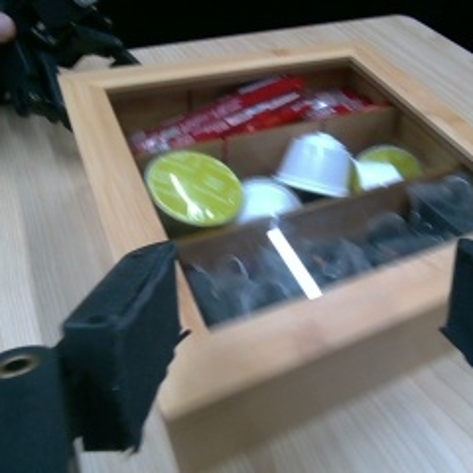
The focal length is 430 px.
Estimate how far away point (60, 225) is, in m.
0.296
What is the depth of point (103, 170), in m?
0.228
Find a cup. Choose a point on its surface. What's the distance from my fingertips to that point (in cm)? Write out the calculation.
Where the fingertips would meet: pixel (311, 261), depth: about 11.2 cm
Cup: pixel (316, 164), depth: about 25.8 cm
Ahead = object depth - fingertip depth = 25.8 - 11.2 = 14.6 cm
Right of the fingertips: about 1.5 cm
Down from the fingertips: about -5.0 cm
Distance = sqrt(ahead^2 + right^2 + down^2) = sqrt(14.6^2 + 1.5^2 + (-5.0)^2) = 15.5 cm
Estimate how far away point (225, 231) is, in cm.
20.9
